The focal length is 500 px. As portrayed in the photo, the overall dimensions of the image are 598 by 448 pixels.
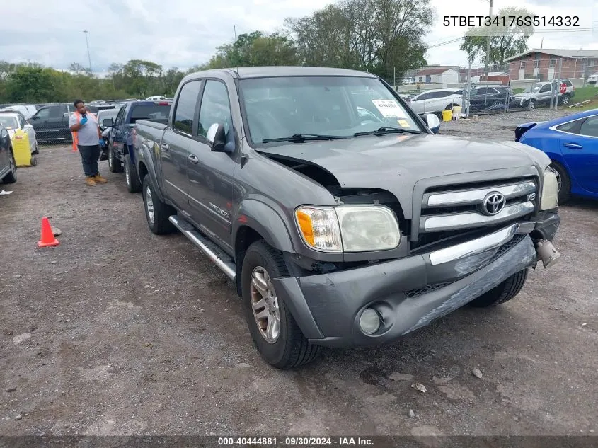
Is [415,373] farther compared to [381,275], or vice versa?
[415,373]

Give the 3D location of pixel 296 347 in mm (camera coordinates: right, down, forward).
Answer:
(-13, 756, 3074)

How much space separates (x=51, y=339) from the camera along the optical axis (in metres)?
3.93

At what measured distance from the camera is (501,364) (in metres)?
3.35

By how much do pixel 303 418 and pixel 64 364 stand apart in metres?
1.82

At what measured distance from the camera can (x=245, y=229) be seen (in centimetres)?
339

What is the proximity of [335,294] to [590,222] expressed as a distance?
17.4 feet

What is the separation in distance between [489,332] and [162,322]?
2.59 metres

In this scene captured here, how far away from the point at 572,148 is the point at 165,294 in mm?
5702

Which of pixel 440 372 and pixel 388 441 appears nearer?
pixel 388 441

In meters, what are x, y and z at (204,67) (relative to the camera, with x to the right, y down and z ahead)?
(-13.68, -22.74, 73.19)

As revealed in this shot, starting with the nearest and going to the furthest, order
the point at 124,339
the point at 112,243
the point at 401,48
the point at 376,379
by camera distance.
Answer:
the point at 376,379 < the point at 124,339 < the point at 112,243 < the point at 401,48

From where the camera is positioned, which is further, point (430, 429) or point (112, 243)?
point (112, 243)

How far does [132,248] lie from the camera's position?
6.19 m

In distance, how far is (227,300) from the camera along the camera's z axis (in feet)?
14.9

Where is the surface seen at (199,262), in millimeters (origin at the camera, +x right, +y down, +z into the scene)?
(-1111, 425, 5605)

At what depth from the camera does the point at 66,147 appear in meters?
19.8

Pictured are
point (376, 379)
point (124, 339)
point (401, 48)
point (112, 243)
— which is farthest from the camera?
point (401, 48)

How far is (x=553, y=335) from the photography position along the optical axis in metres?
3.70

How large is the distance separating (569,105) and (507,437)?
29043mm

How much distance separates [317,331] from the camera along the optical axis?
2779 mm

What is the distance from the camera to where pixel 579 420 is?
2.78m

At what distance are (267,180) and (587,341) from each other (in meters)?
2.56
